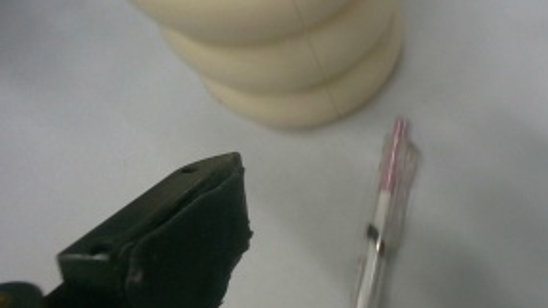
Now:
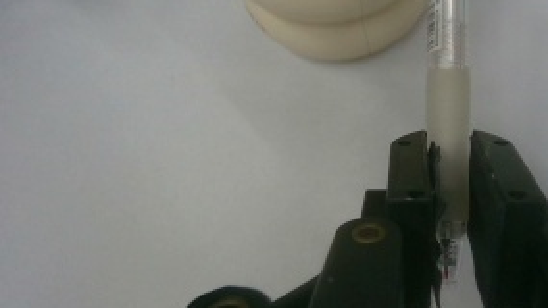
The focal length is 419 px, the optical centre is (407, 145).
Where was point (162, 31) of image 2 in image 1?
[109, 110]
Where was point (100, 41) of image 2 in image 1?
[40, 127]
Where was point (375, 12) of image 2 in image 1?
[339, 74]
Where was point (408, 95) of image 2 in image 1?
[386, 158]
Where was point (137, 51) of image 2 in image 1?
[81, 134]
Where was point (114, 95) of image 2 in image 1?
[54, 187]
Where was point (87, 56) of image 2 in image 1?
[24, 145]
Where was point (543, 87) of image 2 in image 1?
[533, 136]
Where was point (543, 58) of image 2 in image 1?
[529, 104]
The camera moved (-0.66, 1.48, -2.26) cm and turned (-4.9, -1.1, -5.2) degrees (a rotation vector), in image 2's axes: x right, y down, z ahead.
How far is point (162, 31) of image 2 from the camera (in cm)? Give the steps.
In image 1: (109, 110)
Lens distortion: small
Corrected for the turn = (109, 110) rotated by (4.9, 1.1, 5.2) degrees = (123, 48)
Parallax in x = 123 - 162 = -39 px
Pixels from centre = 123 - 407 = -284 px
Depth = (focal length × move right - pixels from centre × move ahead) / parallax = (419 × (-0.66) - (-284) × (-2.26)) / (-39) = (-276.54 - 641.84) / (-39) = -918.38 / (-39) = 23.5 cm
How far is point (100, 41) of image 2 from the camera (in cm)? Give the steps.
In image 1: (40, 127)
Lens distortion: small
Corrected for the turn = (40, 127) rotated by (4.9, 1.1, 5.2) degrees = (55, 59)
Parallax in x = 55 - 100 = -45 px
Pixels from centre = 55 - 407 = -352 px
Depth = (focal length × move right - pixels from centre × move ahead) / parallax = (419 × (-0.66) - (-352) × (-2.26)) / (-45) = (-276.54 - 795.52) / (-45) = -1072.06 / (-45) = 23.8 cm
